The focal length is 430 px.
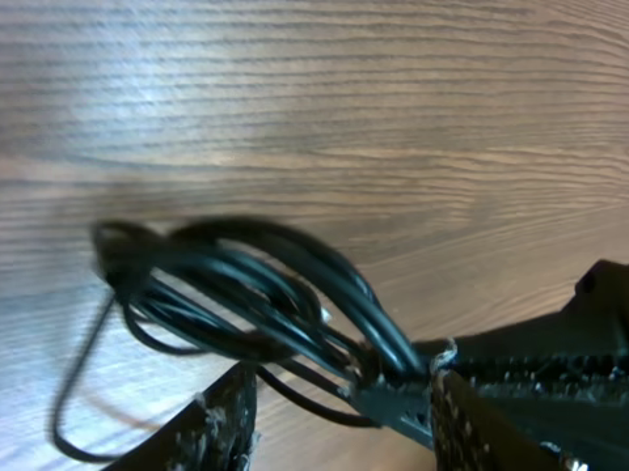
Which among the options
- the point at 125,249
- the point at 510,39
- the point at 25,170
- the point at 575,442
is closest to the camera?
the point at 575,442

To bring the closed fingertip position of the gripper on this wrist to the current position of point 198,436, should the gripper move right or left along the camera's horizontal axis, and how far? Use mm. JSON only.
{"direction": "left", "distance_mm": 24}

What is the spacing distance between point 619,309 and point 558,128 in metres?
0.36

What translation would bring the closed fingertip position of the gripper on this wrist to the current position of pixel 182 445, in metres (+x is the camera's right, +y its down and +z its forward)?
(-0.026, -0.004, -0.033)

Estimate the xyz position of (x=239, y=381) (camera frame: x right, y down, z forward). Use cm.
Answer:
(-1.5, 2.9, 8.5)

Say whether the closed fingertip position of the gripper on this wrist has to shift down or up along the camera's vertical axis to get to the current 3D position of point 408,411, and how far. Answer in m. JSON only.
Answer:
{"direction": "down", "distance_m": 0.021}

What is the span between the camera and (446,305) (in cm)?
40.5

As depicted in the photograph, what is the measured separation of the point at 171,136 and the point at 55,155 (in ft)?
0.19

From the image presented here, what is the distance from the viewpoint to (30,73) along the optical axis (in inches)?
8.32

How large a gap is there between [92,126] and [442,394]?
21.9cm

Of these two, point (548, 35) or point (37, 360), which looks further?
point (548, 35)

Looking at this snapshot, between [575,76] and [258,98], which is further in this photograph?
[575,76]

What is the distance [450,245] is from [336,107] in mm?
173

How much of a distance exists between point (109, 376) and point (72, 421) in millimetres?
33

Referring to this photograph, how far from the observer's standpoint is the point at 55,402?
257mm

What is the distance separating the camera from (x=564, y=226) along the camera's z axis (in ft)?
1.55

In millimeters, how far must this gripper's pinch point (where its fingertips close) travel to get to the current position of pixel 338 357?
42

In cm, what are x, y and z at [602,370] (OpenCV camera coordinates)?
(8.3, 3.9, 11.5)

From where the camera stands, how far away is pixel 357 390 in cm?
13.3

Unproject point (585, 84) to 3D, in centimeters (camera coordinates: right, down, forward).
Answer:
(28.3, -15.9, 42.1)

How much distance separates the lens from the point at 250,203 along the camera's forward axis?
0.28m

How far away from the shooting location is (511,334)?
0.13m

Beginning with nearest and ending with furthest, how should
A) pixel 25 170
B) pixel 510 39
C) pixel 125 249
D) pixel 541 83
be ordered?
pixel 25 170
pixel 125 249
pixel 510 39
pixel 541 83

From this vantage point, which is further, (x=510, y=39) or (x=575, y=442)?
(x=510, y=39)

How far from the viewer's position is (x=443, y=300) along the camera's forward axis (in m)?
0.40

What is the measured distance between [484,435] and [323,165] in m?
0.25

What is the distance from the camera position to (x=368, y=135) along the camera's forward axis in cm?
31.1
